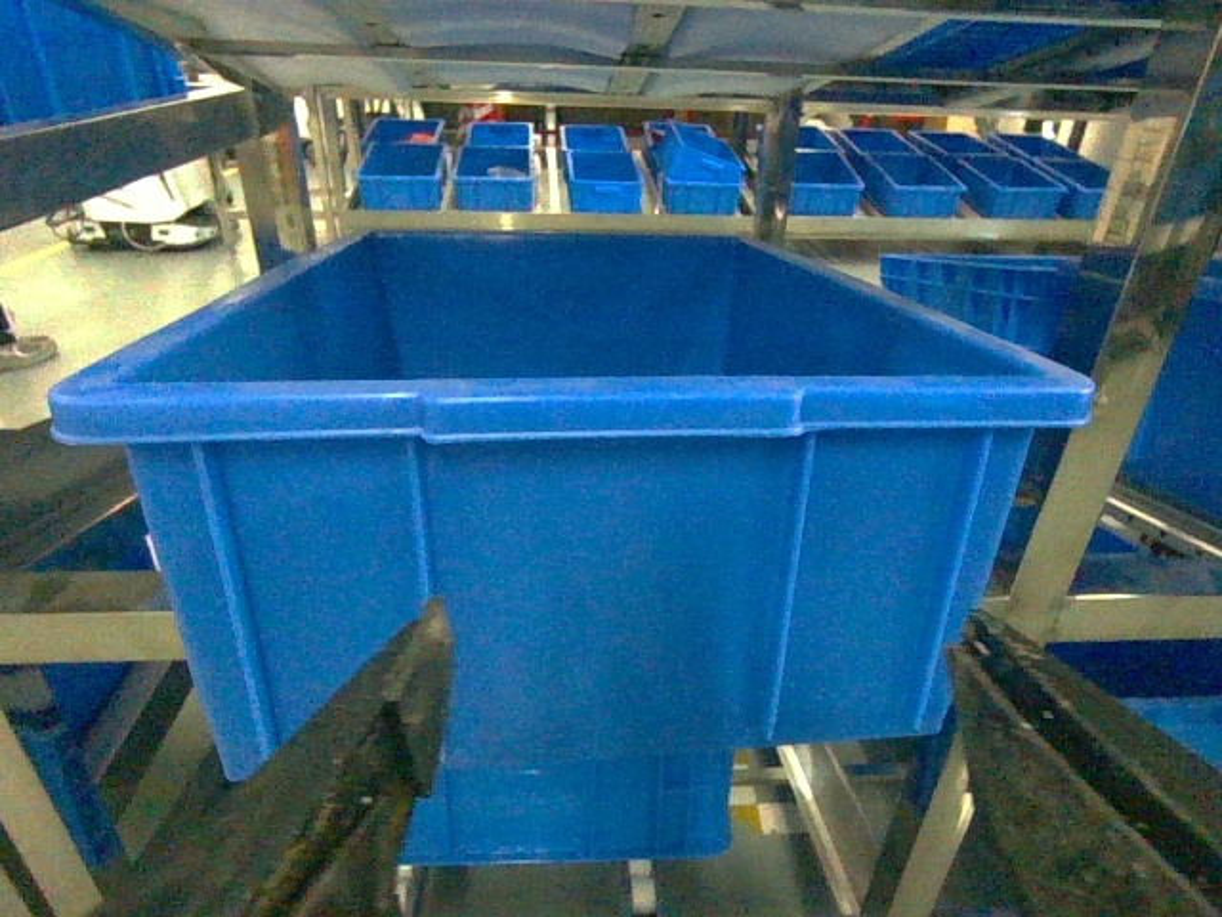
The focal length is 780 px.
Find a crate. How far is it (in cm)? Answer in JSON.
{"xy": [575, 554], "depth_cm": 27.7}
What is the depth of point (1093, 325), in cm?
39.1
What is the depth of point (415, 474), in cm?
25.2
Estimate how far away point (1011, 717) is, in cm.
8.8
